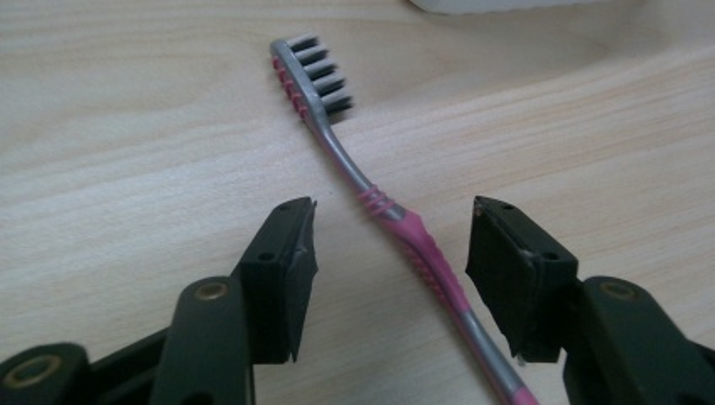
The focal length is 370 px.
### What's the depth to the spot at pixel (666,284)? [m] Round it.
Somewhere near 0.16 meters.

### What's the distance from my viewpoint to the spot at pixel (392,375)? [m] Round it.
Looks like 0.12 meters.

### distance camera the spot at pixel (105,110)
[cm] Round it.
I'd estimate 11 centimeters.

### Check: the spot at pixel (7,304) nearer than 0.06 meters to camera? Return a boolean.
False

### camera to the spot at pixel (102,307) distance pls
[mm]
Close to 105 millimeters.

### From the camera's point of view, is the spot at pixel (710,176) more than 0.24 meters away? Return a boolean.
False

